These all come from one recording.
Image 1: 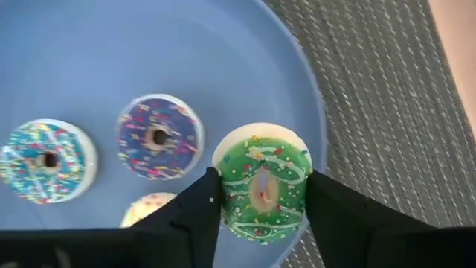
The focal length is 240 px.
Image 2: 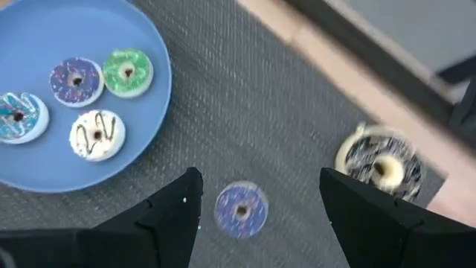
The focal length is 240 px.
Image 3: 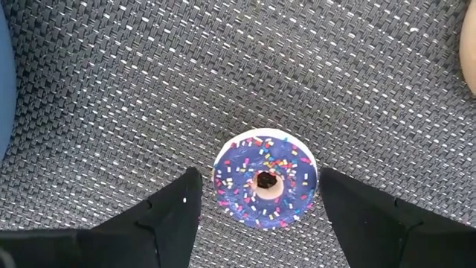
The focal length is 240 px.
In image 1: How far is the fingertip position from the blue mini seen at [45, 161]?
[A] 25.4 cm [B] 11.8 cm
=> B
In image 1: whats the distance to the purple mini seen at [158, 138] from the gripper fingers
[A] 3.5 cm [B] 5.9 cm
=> B
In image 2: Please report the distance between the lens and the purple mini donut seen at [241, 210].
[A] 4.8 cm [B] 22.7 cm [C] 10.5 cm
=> B
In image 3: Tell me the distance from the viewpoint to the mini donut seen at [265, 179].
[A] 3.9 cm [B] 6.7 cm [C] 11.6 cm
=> C
